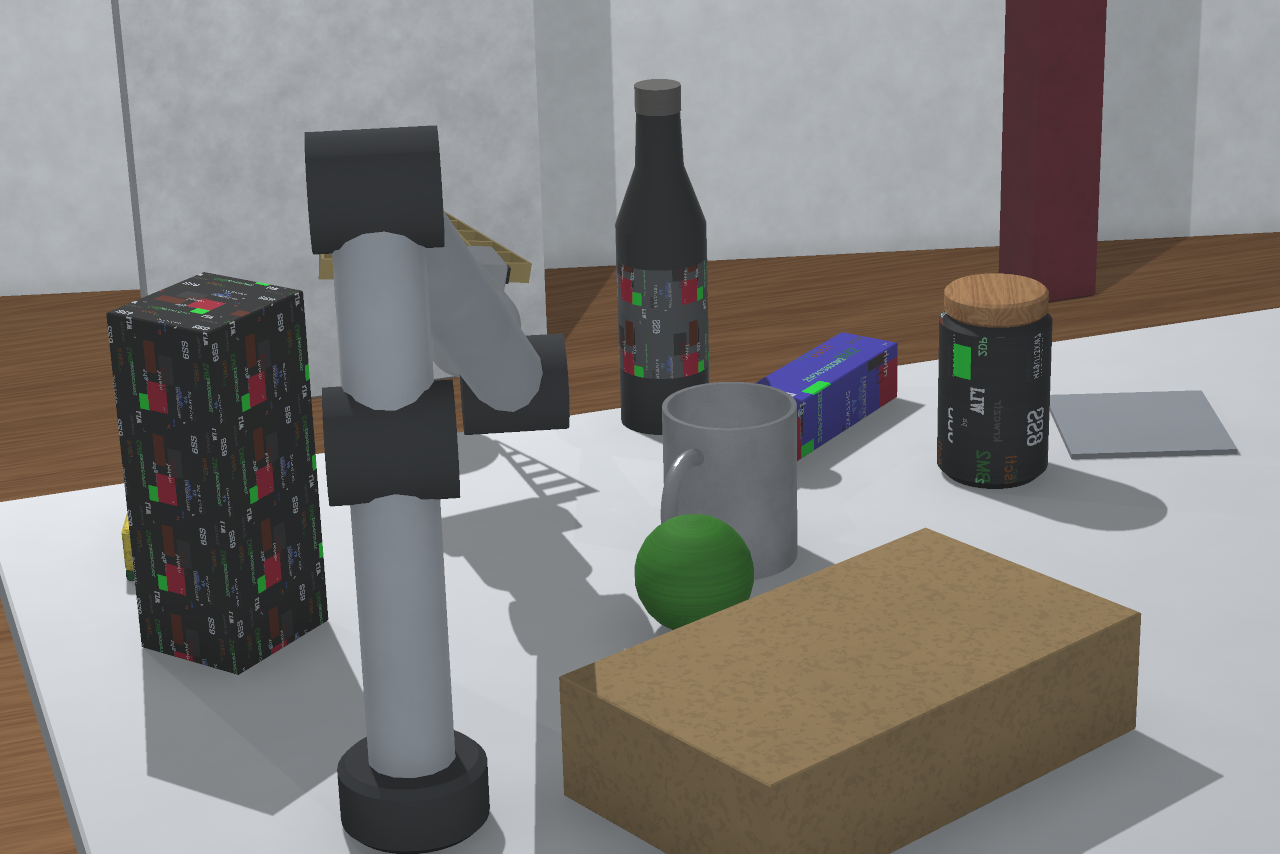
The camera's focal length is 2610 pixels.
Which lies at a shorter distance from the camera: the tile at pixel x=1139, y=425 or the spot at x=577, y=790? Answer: The spot at x=577, y=790 is nearer the lens.
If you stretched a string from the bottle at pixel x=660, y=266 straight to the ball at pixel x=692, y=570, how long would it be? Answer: Somewhere around 0.33 m.
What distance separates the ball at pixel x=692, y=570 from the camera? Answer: It's roughly 1.42 m from the lens.
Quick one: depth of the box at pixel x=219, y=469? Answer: Approximately 1.38 m.
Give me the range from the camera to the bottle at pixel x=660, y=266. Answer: 1.69 m from the camera.
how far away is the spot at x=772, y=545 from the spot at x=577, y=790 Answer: About 0.28 m, straight-line.
